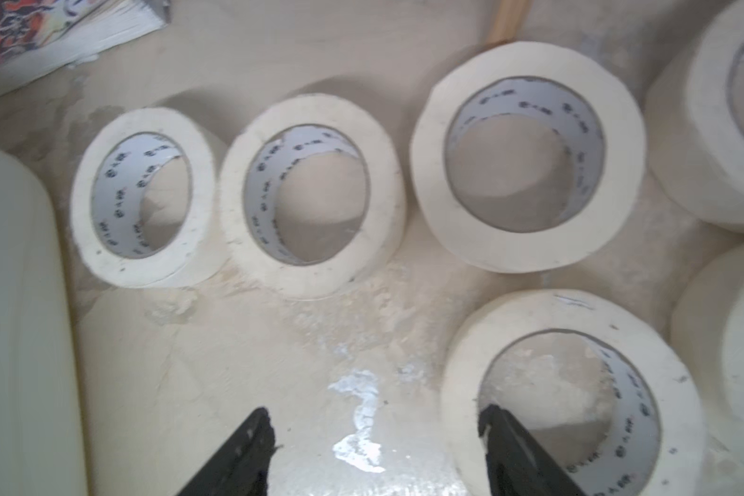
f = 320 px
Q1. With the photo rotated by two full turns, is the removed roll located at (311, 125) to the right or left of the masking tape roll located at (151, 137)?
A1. Right.

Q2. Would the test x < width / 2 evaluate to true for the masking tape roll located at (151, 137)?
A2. Yes.

